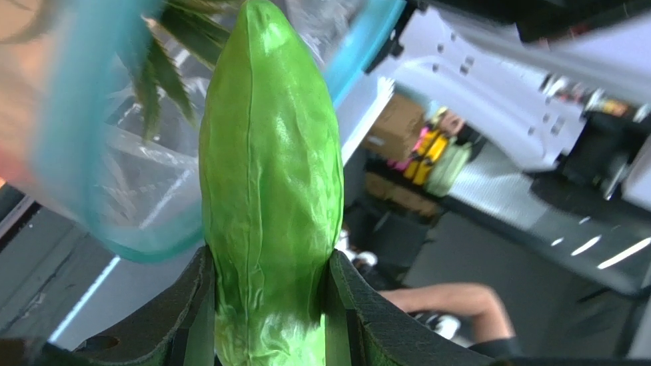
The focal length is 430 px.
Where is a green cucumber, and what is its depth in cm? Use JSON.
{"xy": [270, 155], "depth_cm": 11.4}
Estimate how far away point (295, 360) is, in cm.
13.9
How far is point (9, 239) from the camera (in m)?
0.34
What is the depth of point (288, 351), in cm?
13.7
